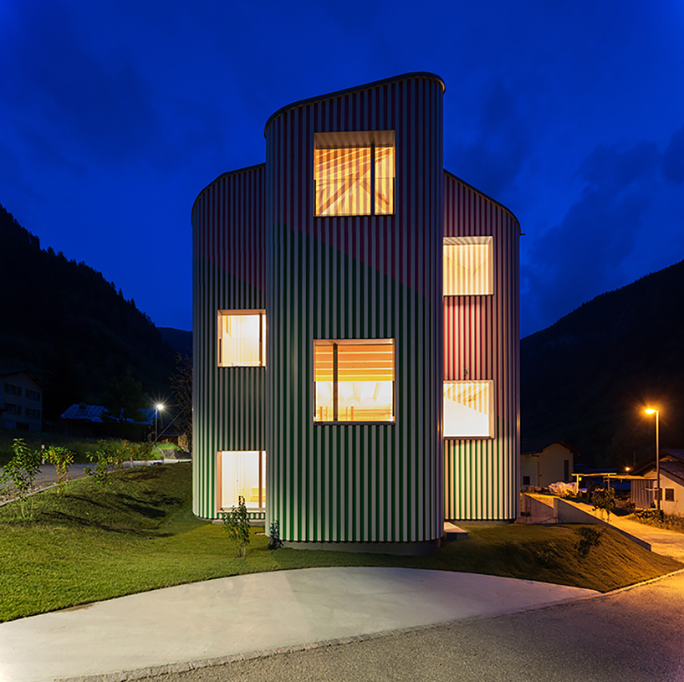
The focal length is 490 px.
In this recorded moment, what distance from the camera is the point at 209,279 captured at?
37.8 ft

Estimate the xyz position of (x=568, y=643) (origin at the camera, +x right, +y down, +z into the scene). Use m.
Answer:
(2.22, 2.96, 4.79)

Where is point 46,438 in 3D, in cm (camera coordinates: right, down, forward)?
(-1818, 602, 3011)

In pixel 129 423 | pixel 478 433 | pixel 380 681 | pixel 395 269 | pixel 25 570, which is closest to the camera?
pixel 380 681

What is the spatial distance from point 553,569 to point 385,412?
5516 millimetres

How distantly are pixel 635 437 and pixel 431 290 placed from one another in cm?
7622

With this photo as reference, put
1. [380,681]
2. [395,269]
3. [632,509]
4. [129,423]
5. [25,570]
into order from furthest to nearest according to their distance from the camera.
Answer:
1. [129,423]
2. [632,509]
3. [395,269]
4. [25,570]
5. [380,681]

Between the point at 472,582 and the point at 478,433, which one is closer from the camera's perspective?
the point at 472,582

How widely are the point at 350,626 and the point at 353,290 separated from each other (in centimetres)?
512

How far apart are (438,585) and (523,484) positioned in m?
39.2

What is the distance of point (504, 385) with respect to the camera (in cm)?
1109

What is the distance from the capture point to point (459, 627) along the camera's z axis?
5.03 m

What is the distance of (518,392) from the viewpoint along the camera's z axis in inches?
454

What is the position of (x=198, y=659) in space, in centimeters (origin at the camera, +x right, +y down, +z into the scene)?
(-118, 263, 404)

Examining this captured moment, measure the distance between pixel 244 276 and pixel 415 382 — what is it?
16.9 feet

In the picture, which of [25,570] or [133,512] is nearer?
[25,570]

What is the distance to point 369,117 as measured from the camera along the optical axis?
28.1 ft

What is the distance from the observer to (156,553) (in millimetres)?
7750

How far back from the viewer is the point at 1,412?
4284 centimetres

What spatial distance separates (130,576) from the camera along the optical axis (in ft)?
20.4

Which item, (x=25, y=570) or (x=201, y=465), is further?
(x=201, y=465)

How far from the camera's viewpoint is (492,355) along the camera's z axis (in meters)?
11.1

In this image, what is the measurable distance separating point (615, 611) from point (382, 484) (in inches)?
139
